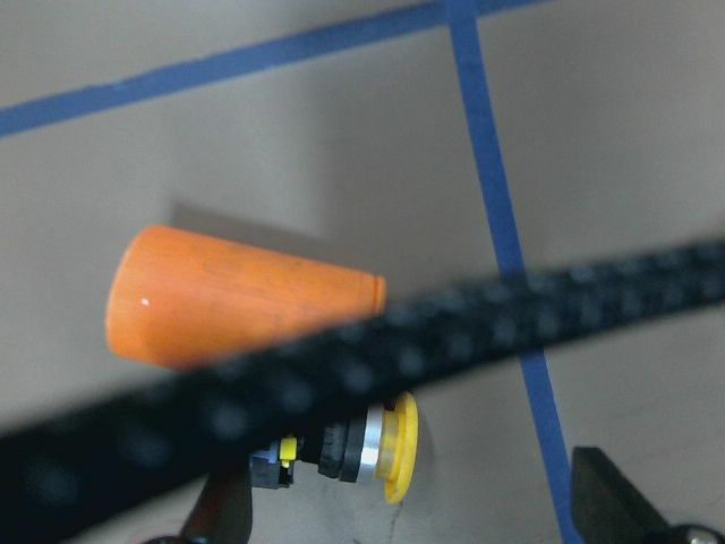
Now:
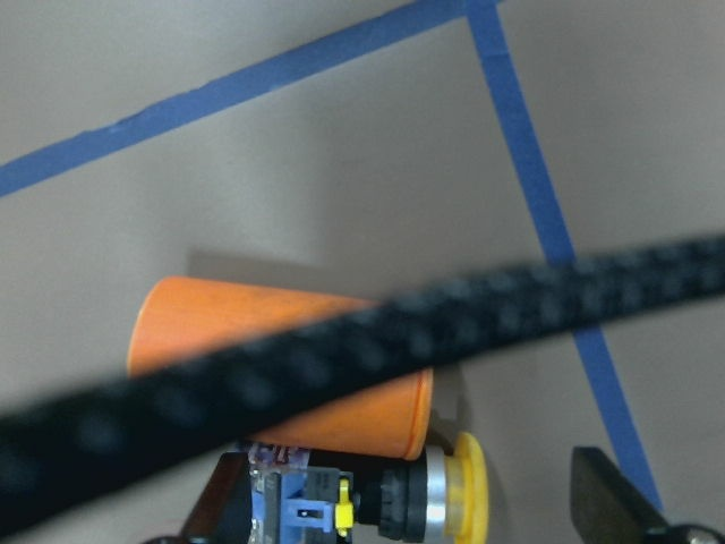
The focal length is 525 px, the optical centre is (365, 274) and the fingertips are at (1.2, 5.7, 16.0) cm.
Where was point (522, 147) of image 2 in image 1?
[485, 147]
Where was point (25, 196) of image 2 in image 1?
[26, 138]
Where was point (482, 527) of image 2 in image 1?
[407, 471]
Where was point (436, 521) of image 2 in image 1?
[369, 464]
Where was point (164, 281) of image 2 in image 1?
[150, 229]
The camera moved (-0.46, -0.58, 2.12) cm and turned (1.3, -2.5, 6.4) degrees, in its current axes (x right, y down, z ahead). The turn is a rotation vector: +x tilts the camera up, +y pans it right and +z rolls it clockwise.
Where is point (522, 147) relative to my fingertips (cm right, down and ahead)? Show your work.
In image 1: (485, 147)
Lens distortion: small
With the camera's turn undone = (485, 147) rotated by (-1.3, 2.5, -6.4) degrees = (494, 144)
Parallax in x = 494 - 522 = -28 px
Pixels from centre = 494 - 365 = 129 px
Depth = (focal length * move right - pixels from centre * move ahead) / parallax = (525 * (-0.46) - 129 * 2.12) / (-28) = (-241.5 - 273.48) / (-28) = -514.98 / (-28) = 18.4 cm
Right of the camera = (x - centre x) * depth / focal length = (522 - 365) * 18.4 / 525 = 5.5 cm
Down from the camera = (y - centre y) * depth / focal length = (147 - 274) * 18.4 / 525 = -4.5 cm
Offset = (right, down, depth) - fingertips = (5.5, -4.5, 18.4) - (1.2, 5.7, 16.0) = (4.3, -10.2, 2.4) cm
Between the fingers? no
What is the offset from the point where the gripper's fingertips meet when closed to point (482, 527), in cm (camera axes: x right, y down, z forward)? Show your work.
In image 1: (407, 471)
Lens distortion: small
With the camera's turn undone = (407, 471) rotated by (-1.3, 2.5, -6.4) degrees = (453, 478)
Parallax in y = 478 - 527 = -49 px
Pixels from centre = 478 - 274 = 204 px
Depth = (focal length * move down - pixels from centre * move ahead) / parallax = (525 * (-0.58) - 204 * 2.12) / (-49) = (-304.5 - 432.48) / (-49) = -736.98 / (-49) = 15.0 cm
Right of the camera = (x - centre x) * depth / focal length = (482 - 365) * 15.0 / 525 = 3.3 cm
Down from the camera = (y - centre y) * depth / focal length = (527 - 274) * 15.0 / 525 = 7.2 cm
Offset = (right, down, depth) - fingertips = (3.3, 7.2, 15.0) - (1.2, 5.7, 16.0) = (2.1, 1.5, -1.0) cm
Between the fingers? maybe
